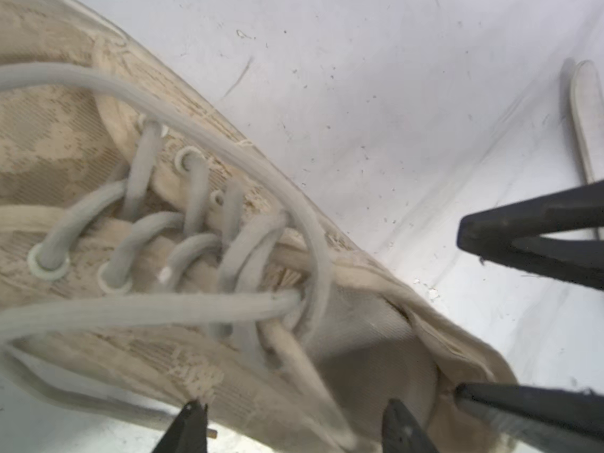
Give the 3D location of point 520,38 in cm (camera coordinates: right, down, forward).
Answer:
(18.8, -15.4, 31.6)

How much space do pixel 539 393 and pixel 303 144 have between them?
136 mm

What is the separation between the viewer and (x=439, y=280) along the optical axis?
0.751ft

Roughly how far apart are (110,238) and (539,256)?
12.0 cm

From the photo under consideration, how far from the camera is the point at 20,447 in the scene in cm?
11.5

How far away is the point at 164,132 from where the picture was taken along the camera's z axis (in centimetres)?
10.2

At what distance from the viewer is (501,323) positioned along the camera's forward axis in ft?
0.847

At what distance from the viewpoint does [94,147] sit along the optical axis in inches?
3.91

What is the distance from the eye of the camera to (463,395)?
0.095 meters

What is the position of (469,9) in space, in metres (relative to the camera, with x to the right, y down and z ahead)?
(0.129, -0.158, 0.280)

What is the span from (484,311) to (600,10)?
399 millimetres

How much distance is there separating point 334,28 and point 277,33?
0.039m

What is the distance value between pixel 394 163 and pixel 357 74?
2.13 inches

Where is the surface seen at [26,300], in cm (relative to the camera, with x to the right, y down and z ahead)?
(-6.5, 1.6, 8.1)

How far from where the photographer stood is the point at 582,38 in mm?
385

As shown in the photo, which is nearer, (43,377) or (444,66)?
(43,377)

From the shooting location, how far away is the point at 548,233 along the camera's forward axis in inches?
3.96

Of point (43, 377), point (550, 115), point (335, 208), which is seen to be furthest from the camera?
point (550, 115)

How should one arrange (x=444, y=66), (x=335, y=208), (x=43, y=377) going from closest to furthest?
(x=43, y=377) → (x=335, y=208) → (x=444, y=66)

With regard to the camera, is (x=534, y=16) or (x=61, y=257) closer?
(x=61, y=257)

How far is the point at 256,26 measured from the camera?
0.177 meters

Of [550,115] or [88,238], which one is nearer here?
[88,238]

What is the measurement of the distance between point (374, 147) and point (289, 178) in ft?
0.207
